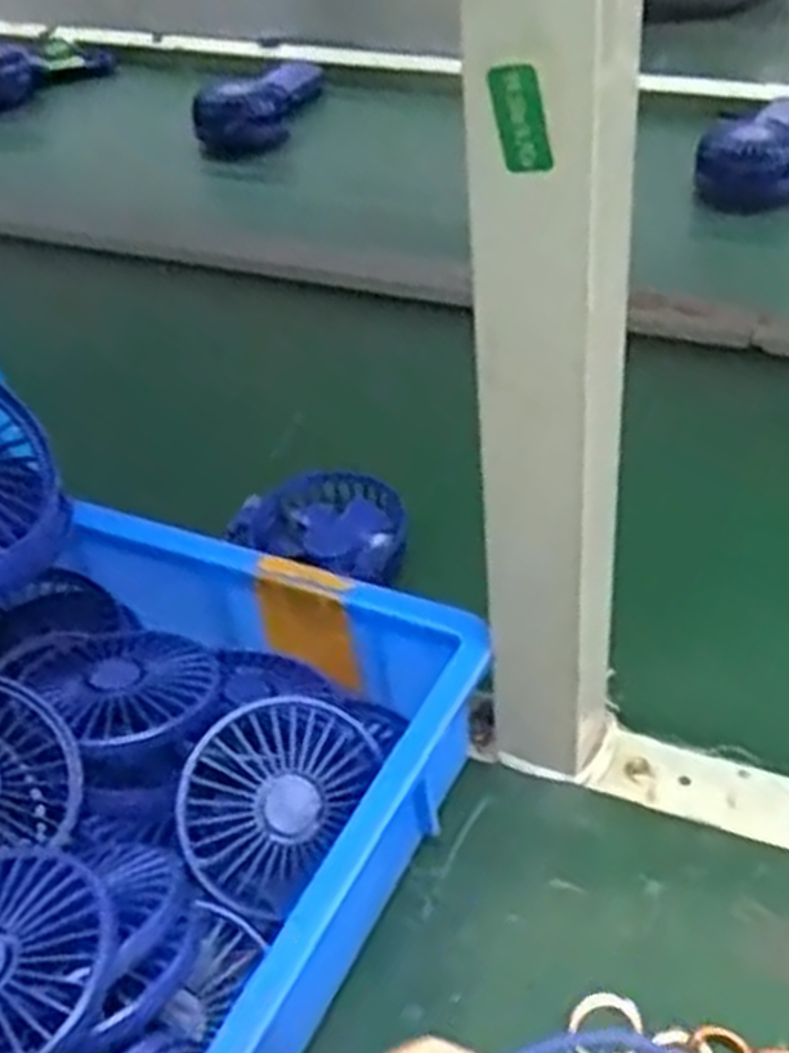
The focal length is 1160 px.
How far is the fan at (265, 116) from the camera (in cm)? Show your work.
Edges: (193, 124), (323, 86)
True span ~ 13.4 cm
Span in pixels = sqrt((323 - 193)**2 + (124 - 86)**2) = 135 px
Depth = focal length * true span / span in pixels = 1160 * 13.4 / 135 = 115.1 cm
